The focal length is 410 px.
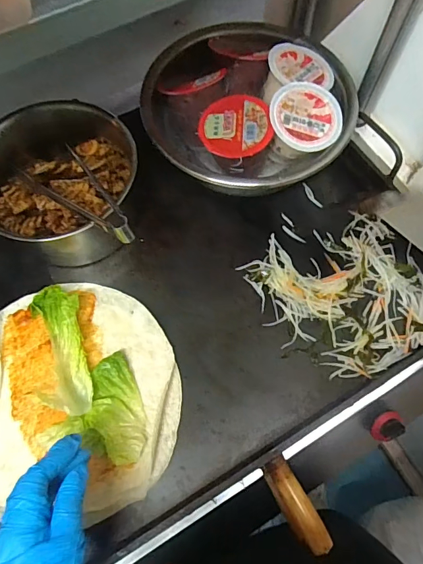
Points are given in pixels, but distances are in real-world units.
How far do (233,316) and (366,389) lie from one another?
6.91 inches

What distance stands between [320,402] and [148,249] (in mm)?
291

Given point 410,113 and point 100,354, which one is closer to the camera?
point 100,354

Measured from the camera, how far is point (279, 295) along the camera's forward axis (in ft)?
1.69

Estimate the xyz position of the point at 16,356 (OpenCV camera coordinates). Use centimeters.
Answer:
(-23.5, 9.0, 49.2)

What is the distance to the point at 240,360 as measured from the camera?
0.49 m

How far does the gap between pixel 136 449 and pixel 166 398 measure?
0.200 feet

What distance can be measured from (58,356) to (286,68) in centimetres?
47.0

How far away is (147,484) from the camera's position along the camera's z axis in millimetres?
431

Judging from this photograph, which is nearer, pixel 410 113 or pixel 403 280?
pixel 403 280

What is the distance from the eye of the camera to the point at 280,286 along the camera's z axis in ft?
1.68

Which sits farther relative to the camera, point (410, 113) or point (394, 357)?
point (410, 113)

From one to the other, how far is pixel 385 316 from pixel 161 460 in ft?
1.04

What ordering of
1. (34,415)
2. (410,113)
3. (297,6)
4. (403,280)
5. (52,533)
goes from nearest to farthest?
(52,533) → (34,415) → (403,280) → (410,113) → (297,6)

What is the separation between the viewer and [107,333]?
1.634 feet

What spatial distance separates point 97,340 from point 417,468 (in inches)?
41.45

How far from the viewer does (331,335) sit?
49.4 centimetres

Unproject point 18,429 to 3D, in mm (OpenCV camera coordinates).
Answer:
(-219, 168, 461)

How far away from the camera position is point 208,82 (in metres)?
0.52

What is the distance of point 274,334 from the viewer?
0.50 meters

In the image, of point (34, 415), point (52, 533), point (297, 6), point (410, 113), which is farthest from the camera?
point (297, 6)

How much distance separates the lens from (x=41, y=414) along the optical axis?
46.3cm

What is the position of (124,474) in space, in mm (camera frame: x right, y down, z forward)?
(-95, 208, 442)
